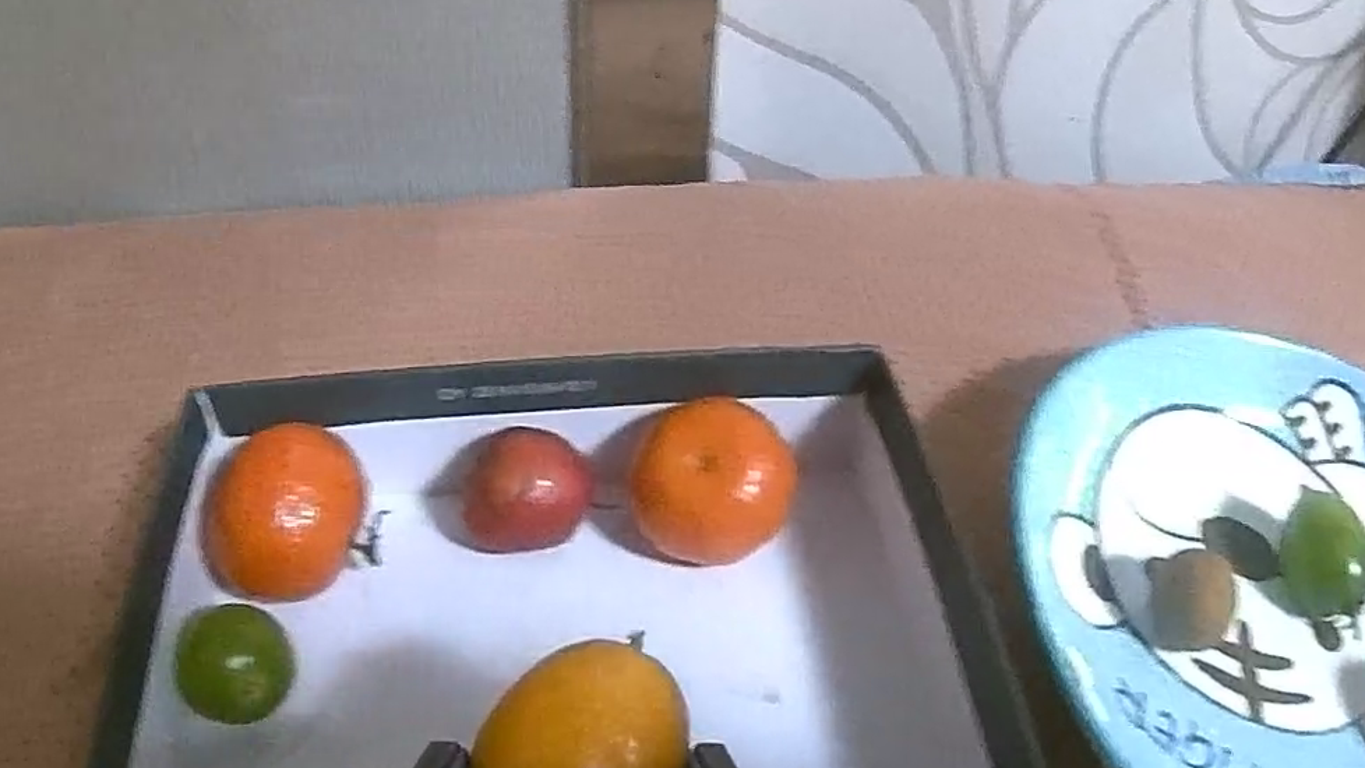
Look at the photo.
### If a reach ended at the green lime instead of the yellow-orange fruit seen at column 578, row 761, which way must the arm go to fix it, right or left?
right

### Compared with the yellow-orange fruit seen at column 578, row 761, does the green lime need the focus ring turned more toward minimum focus?
no

### To keep the red fruit seen at column 529, row 489 from colliding with the green lime, which sideways direction in the image should it not be moved, right or left?
left

### If the picture were mirrored top-to-bottom, would the green lime then sit nearer the top edge than the red fruit seen at column 529, row 489?
yes

### A robot must accept the correct claim about distance to the camera. Which does it accept: the green lime is nearer or the yellow-orange fruit seen at column 578, row 761 is nearer?
the yellow-orange fruit is nearer

### Suppose you tipped the photo onto its side so its top edge faced right. Which of the red fruit seen at column 529, row 489 or the green lime would sit nearer the right edge?
the red fruit

